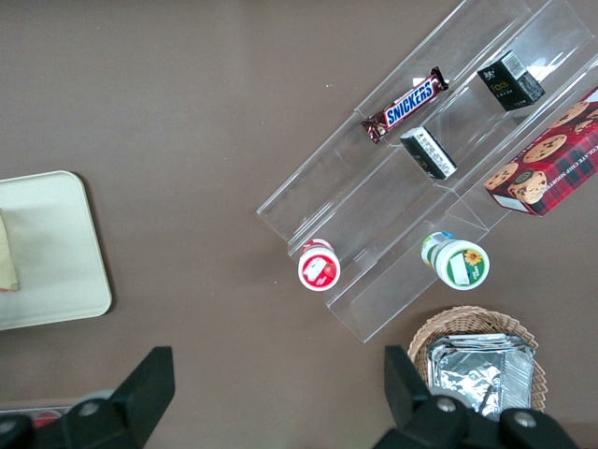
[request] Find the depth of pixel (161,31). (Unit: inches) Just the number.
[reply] 22.9
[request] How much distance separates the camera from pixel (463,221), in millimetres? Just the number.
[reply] 548
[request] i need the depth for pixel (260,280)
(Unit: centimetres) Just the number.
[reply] 64.4
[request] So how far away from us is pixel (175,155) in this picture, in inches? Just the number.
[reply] 24.1
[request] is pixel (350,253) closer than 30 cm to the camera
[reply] nope
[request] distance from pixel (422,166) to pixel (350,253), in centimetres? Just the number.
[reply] 20.5
